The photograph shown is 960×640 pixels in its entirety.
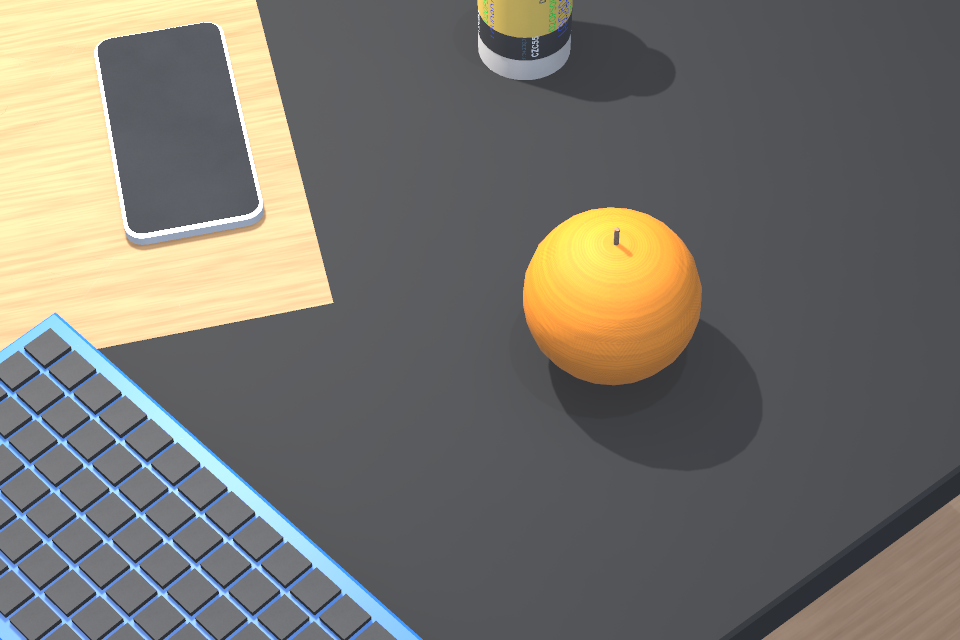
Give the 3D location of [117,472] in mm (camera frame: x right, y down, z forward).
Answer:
(-165, 70, 911)

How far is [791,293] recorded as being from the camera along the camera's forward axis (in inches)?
39.14

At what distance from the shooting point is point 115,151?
3.425ft

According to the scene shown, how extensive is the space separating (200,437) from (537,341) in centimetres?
16.6

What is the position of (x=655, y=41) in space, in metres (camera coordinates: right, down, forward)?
(0.097, -0.154, 1.104)

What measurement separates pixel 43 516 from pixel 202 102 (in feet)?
0.88

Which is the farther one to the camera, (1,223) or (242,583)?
(1,223)

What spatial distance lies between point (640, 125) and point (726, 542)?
260 mm

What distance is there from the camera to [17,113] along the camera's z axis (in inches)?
42.22

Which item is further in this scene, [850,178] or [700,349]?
[850,178]

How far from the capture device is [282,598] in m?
0.87

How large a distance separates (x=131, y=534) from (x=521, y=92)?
340 mm

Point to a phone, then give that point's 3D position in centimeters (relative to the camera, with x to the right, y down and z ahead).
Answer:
(177, 134), at (-15.9, -9.8, 105.1)

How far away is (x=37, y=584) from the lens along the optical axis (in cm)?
87.5

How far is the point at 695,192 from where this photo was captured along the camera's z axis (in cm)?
103.5

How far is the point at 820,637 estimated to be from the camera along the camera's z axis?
1.63 metres

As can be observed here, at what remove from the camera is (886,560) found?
1.68 meters

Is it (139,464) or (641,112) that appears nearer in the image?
(139,464)
